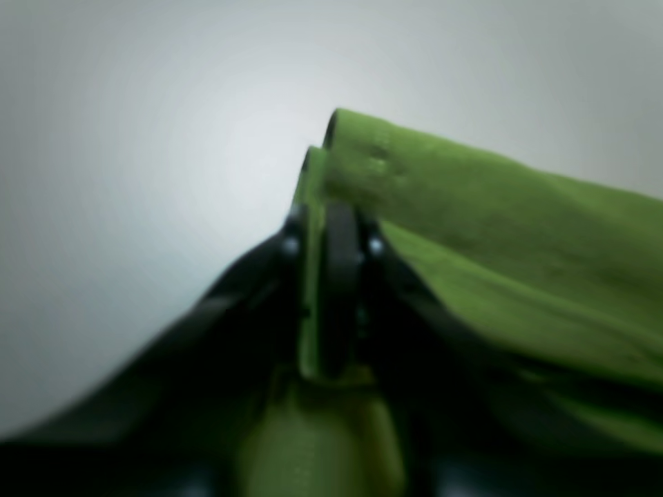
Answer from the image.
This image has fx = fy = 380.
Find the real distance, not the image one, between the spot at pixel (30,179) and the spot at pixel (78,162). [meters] 0.018 m
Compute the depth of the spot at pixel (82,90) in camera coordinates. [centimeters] 15.2 cm
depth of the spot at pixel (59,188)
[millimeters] 138 mm
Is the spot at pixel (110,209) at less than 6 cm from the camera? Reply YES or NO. NO
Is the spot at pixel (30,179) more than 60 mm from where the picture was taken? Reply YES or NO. YES
